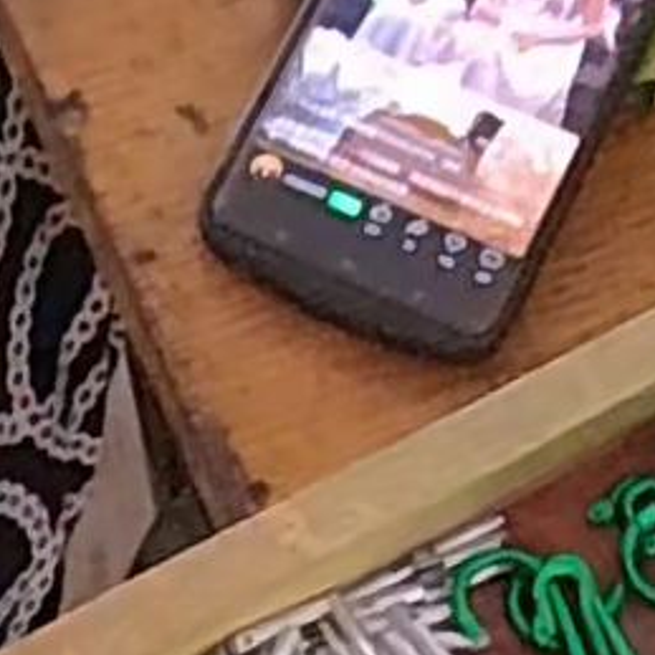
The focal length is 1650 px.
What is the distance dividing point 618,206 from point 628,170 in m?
0.011

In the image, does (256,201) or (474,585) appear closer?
(474,585)

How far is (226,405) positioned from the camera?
376 millimetres

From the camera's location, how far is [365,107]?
1.297 feet

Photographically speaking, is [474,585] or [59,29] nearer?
[474,585]

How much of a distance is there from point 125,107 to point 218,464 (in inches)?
4.03

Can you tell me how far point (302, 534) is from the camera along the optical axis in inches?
12.49

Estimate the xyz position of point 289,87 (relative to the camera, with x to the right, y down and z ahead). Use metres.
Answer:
(-0.009, -0.057, 0.397)

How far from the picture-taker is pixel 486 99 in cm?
39.3

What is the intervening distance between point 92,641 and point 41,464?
187 millimetres

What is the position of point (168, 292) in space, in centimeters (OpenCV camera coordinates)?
(-3.8, -0.8, 39.2)

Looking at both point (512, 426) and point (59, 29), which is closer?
point (512, 426)

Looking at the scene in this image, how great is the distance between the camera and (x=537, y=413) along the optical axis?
33.2cm

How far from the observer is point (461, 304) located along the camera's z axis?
1.246ft

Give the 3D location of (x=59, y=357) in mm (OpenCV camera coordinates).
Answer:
(-80, 9, 488)

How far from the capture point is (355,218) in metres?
0.388

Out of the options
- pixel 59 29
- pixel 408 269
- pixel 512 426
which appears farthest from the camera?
pixel 59 29

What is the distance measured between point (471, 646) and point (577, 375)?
59 mm

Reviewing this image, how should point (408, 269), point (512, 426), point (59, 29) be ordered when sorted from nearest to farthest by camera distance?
point (512, 426) → point (408, 269) → point (59, 29)

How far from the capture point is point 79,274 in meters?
0.493

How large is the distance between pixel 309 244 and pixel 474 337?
0.044 m

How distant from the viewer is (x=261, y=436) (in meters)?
0.372

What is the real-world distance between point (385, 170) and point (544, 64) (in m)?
0.046
